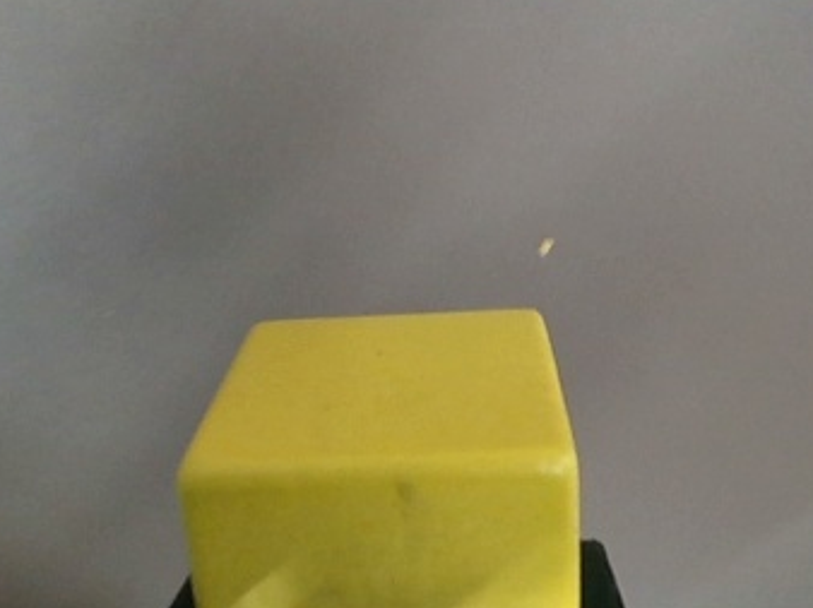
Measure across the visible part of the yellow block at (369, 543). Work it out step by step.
True span ~ 4.9 cm
Opposite edges: (191, 551), (578, 534)
Span in pixels = sqrt((578 - 191)**2 + (551 - 534)**2) = 387 px
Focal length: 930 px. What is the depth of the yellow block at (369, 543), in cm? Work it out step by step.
Depth = focal length * true span / span in pixels = 930 * 4.9 / 387 = 11.8 cm
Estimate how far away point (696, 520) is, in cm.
43.2
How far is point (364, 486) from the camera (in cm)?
11.3
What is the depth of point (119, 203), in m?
0.336
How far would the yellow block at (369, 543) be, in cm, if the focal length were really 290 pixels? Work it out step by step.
Depth = focal length * true span / span in pixels = 290 * 4.9 / 387 = 3.7 cm
